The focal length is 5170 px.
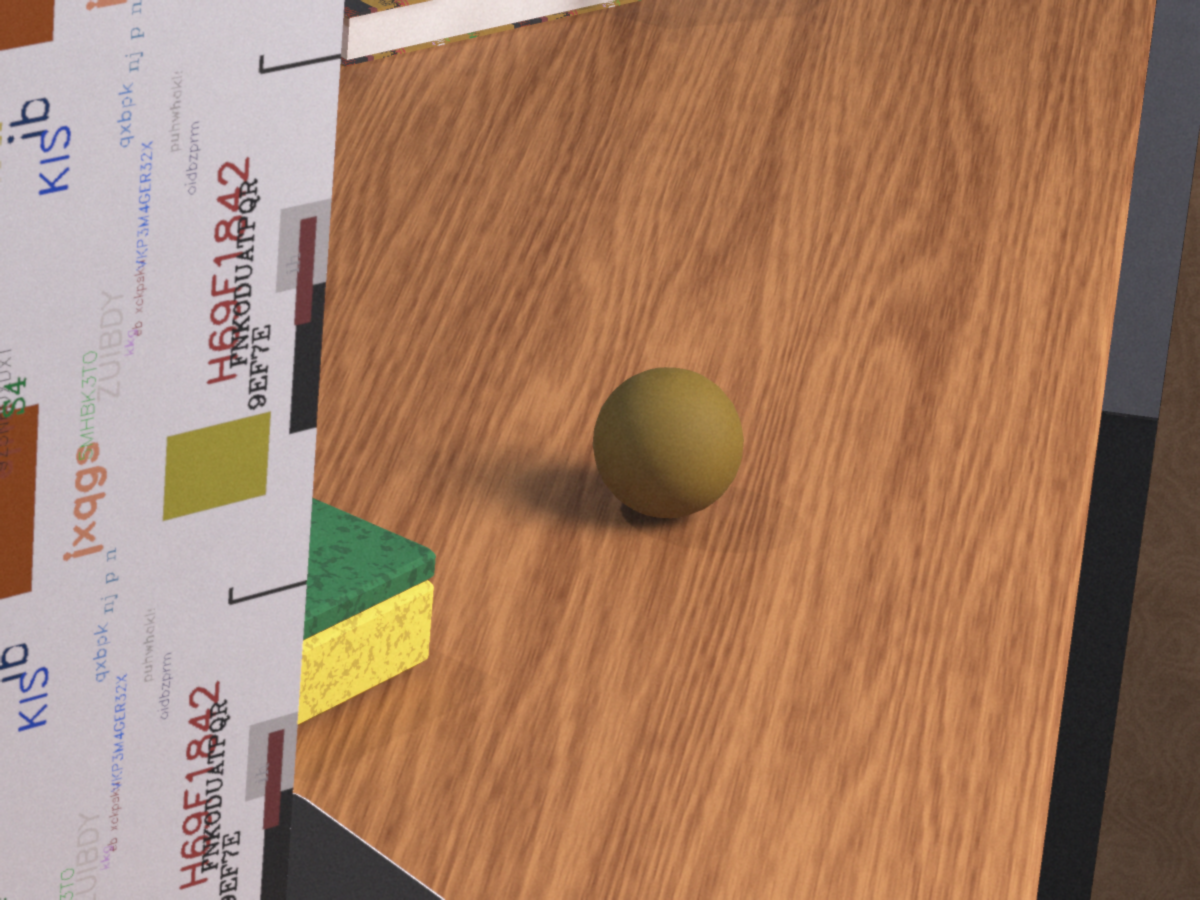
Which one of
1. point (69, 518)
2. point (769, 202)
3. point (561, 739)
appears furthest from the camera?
point (769, 202)

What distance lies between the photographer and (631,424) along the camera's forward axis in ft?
3.572

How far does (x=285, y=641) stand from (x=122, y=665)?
0.028 meters

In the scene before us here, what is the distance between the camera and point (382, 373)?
3.808ft

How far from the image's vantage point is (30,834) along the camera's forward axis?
28.72 inches

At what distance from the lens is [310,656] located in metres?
1.001

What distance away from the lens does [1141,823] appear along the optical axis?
256.3 cm

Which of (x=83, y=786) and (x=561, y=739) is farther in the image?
(x=561, y=739)

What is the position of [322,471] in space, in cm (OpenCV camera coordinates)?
(-6.0, 0.5, 111.3)

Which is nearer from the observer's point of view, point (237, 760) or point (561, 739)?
point (237, 760)

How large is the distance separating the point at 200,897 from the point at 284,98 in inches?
4.91

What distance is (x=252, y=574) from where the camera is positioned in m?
0.737

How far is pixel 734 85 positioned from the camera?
4.395ft

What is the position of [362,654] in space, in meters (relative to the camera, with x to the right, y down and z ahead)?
(-0.047, 0.040, 1.015)

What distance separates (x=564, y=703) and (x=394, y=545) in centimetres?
4.6

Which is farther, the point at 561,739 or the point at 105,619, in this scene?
the point at 561,739

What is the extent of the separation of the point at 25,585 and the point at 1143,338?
2639 millimetres

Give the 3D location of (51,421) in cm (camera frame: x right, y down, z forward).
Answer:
(-7.5, -0.4, 70.2)

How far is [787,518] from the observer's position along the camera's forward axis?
3.644 ft

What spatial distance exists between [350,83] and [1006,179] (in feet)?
0.555

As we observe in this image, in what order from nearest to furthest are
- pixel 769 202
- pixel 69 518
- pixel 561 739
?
pixel 69 518, pixel 561 739, pixel 769 202

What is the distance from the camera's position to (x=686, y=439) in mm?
1087

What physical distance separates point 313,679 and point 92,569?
0.948ft
